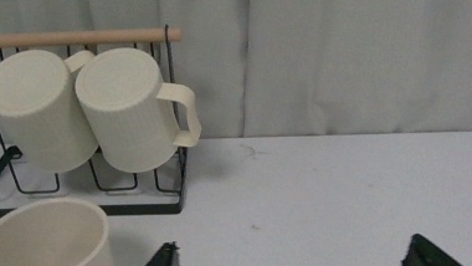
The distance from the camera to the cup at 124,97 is 0.420 m.
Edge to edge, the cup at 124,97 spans 0.088 m.
